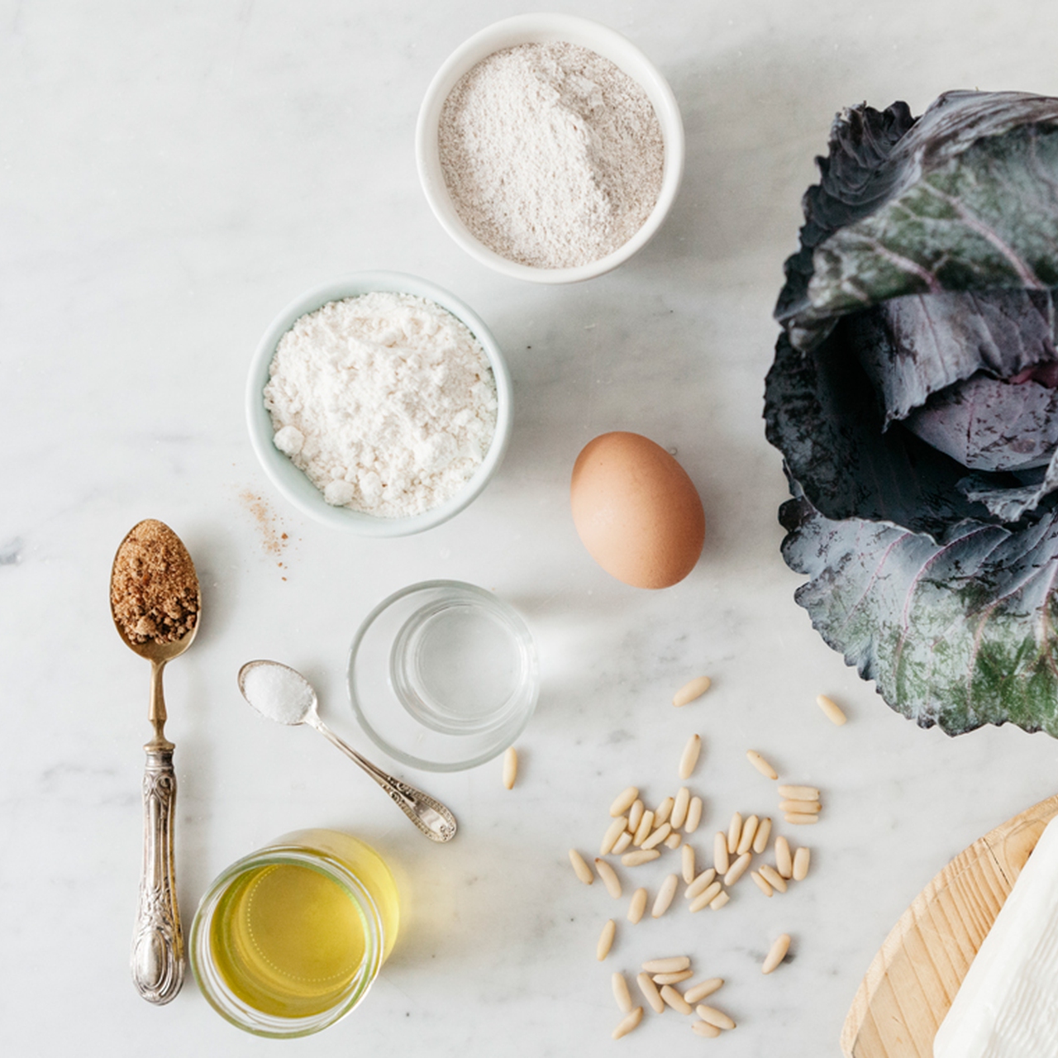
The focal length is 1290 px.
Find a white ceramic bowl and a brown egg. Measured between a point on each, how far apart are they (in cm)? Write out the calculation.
White ceramic bowl: pixel (546, 37), depth ≈ 43.2 cm
Brown egg: pixel (637, 511), depth ≈ 43.0 cm
Offset across the image ≈ 16.2 cm
Depth offset = 43.2 - 43.0 = 0.2 cm
Distance = sqrt(offset across the image^2 + depth offset^2) = sqrt(16.2^2 + 0.2^2) = 16.2 cm
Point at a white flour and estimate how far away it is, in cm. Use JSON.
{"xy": [383, 402], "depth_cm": 42.0}
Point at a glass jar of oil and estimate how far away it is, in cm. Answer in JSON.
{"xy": [294, 933], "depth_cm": 45.6}
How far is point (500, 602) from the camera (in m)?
0.46
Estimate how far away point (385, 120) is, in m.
0.46
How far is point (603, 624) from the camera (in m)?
0.47
